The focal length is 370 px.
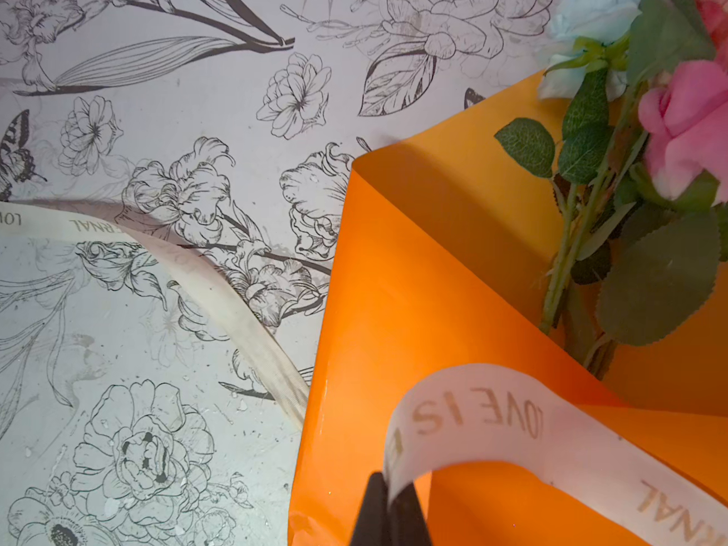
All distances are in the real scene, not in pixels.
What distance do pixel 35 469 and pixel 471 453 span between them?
35.6 centimetres

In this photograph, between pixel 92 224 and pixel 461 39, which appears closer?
pixel 461 39

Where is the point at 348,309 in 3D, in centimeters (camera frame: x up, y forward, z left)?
(-2.1, 22.6, 0.9)

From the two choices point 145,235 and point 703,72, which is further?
point 145,235

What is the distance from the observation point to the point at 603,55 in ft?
0.715

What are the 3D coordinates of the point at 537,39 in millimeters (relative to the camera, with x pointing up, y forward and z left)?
(158, 267, -126)

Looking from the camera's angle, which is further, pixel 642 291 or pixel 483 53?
pixel 483 53

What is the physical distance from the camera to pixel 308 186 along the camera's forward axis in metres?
0.285

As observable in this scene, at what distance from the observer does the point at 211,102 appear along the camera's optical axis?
30.8 centimetres

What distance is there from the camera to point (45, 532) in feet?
0.952

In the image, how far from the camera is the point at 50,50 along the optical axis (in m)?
0.343

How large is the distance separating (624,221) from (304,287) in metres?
0.208

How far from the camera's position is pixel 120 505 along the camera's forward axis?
28.2cm

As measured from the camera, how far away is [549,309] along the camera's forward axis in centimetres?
21.0

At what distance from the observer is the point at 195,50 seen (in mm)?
317

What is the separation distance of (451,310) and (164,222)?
0.231 m

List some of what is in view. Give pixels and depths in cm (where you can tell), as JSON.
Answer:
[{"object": "cream ribbon", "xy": [527, 416]}, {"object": "orange paper", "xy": [439, 300], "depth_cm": 21.2}]

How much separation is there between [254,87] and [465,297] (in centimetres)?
22.7
